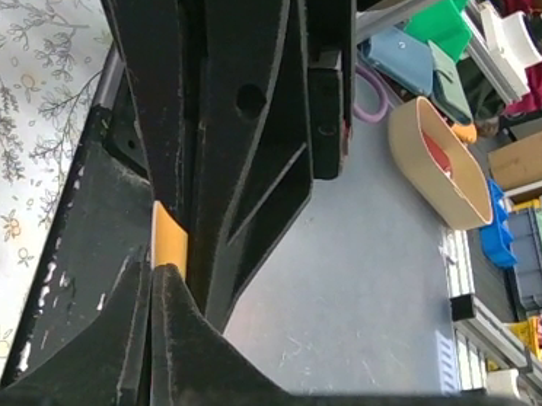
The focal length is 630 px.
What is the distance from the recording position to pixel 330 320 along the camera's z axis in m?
0.54

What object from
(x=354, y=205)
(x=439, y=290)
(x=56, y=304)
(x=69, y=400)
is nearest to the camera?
(x=69, y=400)

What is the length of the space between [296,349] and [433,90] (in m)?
0.48

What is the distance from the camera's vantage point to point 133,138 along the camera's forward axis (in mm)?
405

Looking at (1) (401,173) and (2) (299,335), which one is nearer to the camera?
(2) (299,335)

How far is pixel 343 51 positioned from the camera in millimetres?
200

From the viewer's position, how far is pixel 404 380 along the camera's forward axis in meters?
0.61

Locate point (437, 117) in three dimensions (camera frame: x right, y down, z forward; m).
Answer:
(0.198, -0.105, 0.808)

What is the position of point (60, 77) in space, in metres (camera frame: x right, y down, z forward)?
(-0.133, -0.079, 0.378)

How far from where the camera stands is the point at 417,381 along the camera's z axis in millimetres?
631

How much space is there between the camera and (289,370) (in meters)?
0.47

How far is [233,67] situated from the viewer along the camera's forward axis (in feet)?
0.55

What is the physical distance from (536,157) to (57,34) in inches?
181.42

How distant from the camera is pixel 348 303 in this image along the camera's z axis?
574 mm

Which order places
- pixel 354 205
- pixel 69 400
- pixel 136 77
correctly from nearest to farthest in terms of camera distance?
pixel 69 400, pixel 136 77, pixel 354 205

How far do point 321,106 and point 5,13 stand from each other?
0.25 meters

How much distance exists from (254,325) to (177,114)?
302mm

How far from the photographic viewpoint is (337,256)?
586 millimetres

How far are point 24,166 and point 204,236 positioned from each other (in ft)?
0.66

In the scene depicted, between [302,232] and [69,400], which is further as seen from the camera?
[302,232]

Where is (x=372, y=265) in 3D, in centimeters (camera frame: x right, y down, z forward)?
(9.5, 6.1, 63.9)

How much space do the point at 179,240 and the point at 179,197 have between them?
0.01 meters

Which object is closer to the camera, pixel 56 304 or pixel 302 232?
pixel 56 304
